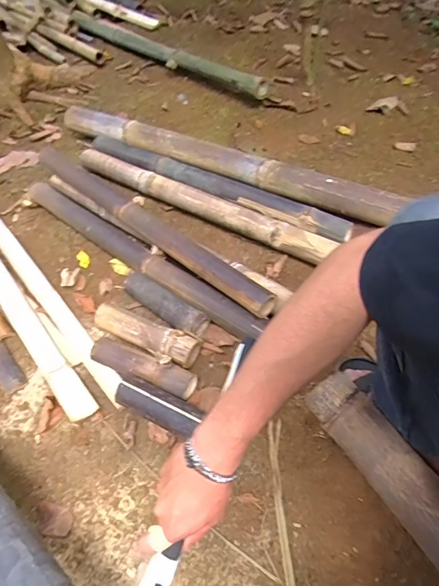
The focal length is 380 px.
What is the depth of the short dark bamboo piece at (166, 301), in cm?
91.4
